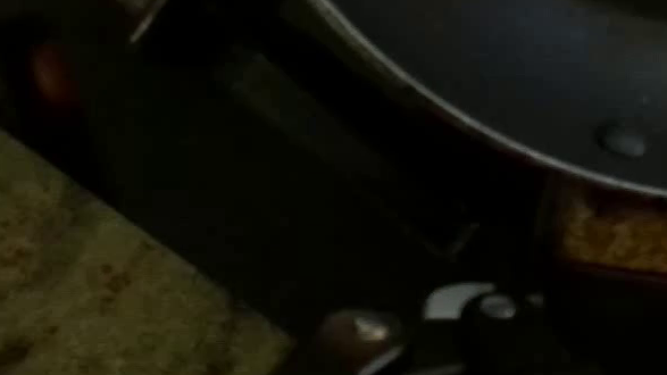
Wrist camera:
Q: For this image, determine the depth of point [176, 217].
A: about 268mm
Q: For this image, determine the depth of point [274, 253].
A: about 264mm
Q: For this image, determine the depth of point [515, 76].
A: about 155mm
